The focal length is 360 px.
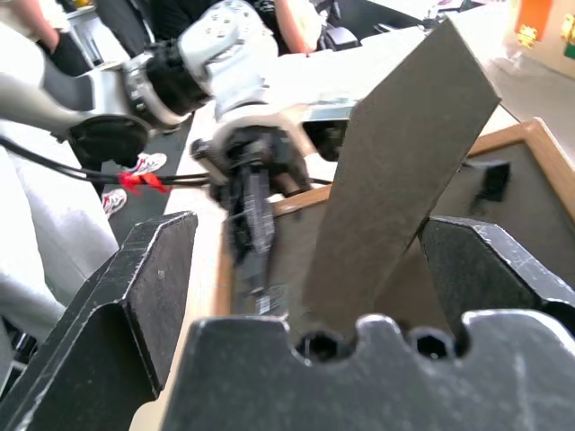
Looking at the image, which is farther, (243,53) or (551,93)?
(551,93)

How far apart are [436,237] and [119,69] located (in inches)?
11.64

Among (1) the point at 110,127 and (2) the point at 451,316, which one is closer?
(2) the point at 451,316

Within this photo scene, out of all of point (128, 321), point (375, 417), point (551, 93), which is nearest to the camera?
point (375, 417)

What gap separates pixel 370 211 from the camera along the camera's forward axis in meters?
0.118

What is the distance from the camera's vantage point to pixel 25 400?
0.161ft

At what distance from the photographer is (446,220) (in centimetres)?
9.2

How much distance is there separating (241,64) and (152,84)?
8.1 cm

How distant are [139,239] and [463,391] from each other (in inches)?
2.47

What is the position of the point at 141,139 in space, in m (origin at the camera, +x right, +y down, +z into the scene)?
(-0.126, -0.068, 0.315)

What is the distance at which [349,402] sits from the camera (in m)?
0.040

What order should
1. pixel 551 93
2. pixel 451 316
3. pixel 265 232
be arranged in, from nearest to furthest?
pixel 451 316, pixel 265 232, pixel 551 93

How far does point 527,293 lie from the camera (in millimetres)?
61

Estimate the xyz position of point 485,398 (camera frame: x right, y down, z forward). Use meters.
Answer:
(0.023, 0.021, 0.039)

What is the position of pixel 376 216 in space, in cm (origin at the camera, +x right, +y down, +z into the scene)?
(3.1, 0.1, 11.8)

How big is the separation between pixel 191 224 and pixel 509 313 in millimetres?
78

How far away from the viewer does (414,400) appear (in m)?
0.040

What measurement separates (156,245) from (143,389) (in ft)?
0.092

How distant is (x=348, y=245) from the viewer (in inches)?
5.02

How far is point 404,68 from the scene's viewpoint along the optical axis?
10.1cm

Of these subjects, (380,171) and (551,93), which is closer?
(380,171)

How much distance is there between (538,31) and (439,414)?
55.8 cm

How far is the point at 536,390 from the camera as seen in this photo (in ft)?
0.129
